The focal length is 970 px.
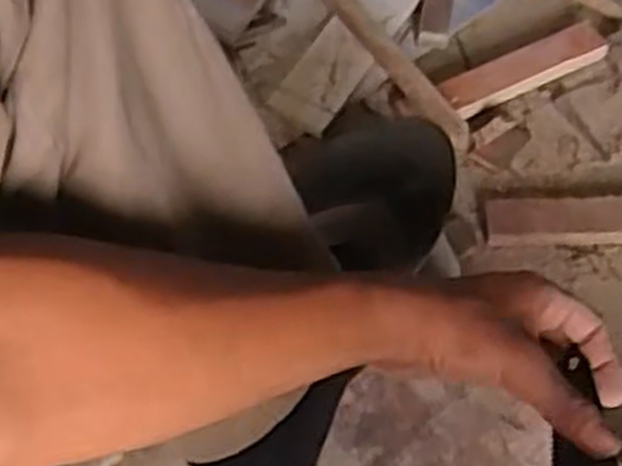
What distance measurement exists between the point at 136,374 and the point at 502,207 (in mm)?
520

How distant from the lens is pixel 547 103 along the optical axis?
86.6 cm

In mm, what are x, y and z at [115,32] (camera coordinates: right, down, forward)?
(-73, -74, 359)

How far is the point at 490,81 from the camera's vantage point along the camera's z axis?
2.827 feet

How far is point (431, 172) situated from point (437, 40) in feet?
0.89

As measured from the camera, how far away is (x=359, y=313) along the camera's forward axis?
446 mm

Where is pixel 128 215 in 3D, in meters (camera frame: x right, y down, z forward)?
(-0.073, -0.007, 0.386)

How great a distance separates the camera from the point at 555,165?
837 mm

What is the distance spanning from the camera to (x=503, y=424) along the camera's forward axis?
2.045 ft

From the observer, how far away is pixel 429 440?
63.4cm

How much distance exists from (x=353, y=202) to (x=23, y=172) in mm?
319

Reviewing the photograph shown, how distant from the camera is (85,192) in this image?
0.38 meters

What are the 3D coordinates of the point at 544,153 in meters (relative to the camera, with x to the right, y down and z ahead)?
(0.197, -0.067, 0.840)

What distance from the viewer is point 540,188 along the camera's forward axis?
32.62 inches

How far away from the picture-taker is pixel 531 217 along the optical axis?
0.80m
